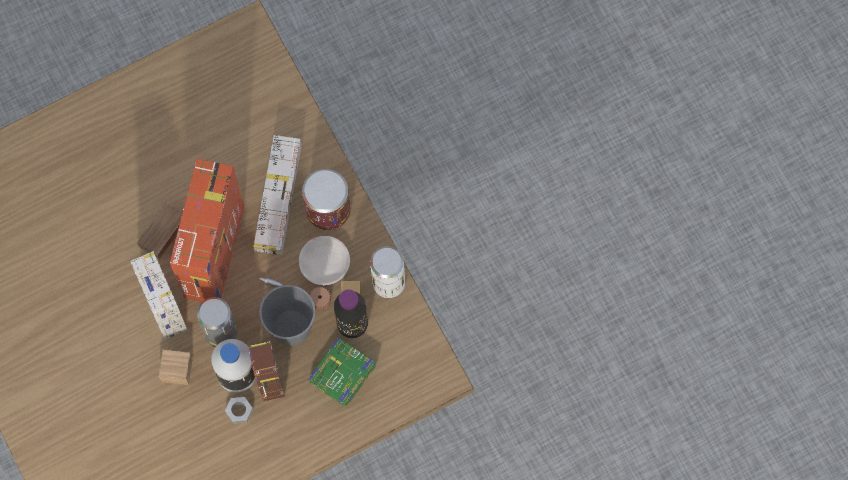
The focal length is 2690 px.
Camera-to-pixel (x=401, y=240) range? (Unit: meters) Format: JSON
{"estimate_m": 5.04}
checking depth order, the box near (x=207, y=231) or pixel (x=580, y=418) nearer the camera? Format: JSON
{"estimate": "box near (x=207, y=231)"}
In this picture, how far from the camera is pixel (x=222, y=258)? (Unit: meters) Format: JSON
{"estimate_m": 4.31}
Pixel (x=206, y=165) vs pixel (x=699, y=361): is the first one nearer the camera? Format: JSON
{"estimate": true}
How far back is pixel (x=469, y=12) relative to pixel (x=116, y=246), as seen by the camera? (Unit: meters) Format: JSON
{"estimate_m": 0.75}
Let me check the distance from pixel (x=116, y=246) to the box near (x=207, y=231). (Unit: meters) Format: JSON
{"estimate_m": 0.28}
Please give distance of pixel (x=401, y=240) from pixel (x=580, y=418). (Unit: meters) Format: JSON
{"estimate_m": 0.47}
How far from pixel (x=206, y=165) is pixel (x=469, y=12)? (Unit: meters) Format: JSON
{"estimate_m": 1.09}
